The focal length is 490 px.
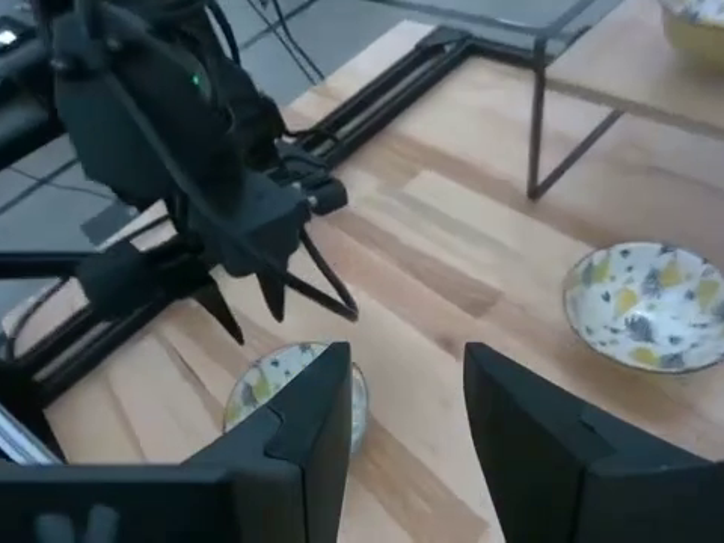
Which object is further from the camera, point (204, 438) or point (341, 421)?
point (204, 438)

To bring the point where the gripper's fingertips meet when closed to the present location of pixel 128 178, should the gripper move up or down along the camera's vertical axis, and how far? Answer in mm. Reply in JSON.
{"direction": "up", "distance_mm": 62}

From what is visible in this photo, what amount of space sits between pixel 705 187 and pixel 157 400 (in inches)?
23.32

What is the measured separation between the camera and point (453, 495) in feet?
1.222

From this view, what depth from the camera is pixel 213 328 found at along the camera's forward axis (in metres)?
0.535

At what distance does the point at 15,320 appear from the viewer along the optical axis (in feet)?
2.010

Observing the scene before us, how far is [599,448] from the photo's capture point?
0.061 metres

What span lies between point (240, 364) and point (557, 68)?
15.93 inches

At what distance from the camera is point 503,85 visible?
672mm

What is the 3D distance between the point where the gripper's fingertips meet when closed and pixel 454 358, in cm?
34.6

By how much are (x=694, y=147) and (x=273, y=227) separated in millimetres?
488

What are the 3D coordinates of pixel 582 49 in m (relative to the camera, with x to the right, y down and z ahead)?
(0.194, -0.196, 0.430)

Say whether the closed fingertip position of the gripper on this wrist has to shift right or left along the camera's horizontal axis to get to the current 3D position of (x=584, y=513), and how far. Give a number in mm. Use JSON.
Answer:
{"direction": "right", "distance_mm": 17}

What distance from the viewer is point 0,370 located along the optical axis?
49.2cm

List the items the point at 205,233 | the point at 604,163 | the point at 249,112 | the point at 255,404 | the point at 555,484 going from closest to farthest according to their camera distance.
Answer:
the point at 555,484 < the point at 205,233 < the point at 255,404 < the point at 249,112 < the point at 604,163

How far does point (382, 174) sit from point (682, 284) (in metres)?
0.351

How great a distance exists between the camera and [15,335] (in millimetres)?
598

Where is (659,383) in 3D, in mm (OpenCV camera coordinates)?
(235, 89, 384)

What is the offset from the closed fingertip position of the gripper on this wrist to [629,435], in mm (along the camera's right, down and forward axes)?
(25, 3, -45)

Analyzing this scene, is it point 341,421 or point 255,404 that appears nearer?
point 341,421

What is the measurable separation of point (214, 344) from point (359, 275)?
17.1cm

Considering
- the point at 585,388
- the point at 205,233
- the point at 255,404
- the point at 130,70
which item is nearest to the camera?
the point at 130,70

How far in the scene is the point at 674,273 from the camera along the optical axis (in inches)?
15.65

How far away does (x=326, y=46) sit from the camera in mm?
2416

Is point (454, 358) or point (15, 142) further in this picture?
point (15, 142)

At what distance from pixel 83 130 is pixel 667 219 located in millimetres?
495

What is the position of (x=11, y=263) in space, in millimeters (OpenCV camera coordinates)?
(-323, -8, 446)
